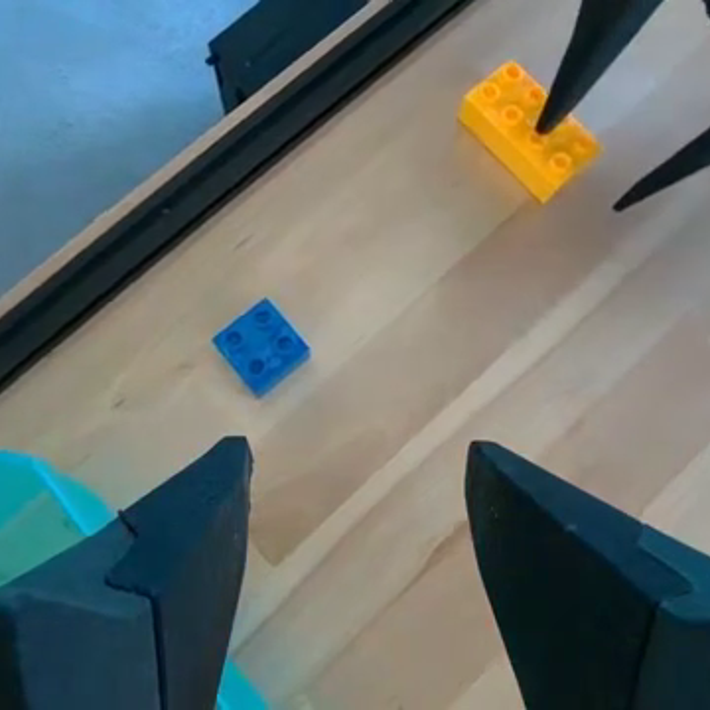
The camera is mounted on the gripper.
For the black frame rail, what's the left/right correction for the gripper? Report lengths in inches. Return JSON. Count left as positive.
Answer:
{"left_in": 5.1}
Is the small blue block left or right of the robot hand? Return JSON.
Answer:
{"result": "left"}
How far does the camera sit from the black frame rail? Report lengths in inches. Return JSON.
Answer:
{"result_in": 12.1}
